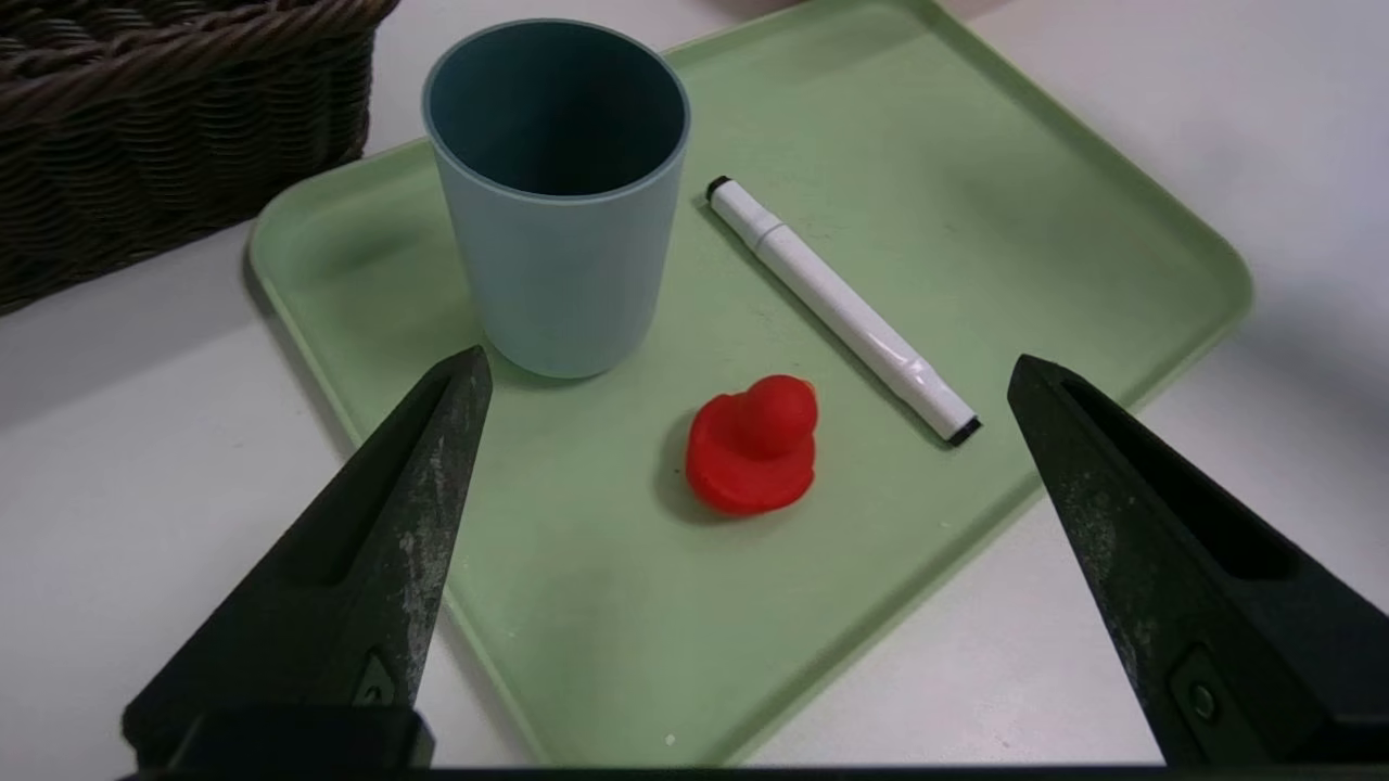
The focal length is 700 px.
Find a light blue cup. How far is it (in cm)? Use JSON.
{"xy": [557, 104], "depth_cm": 22.1}
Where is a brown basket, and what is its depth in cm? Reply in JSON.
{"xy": [186, 101], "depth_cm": 20.6}
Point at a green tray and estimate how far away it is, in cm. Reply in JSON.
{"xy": [663, 622], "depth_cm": 22.9}
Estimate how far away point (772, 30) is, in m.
0.377
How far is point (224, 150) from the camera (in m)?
0.239
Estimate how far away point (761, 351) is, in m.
0.283
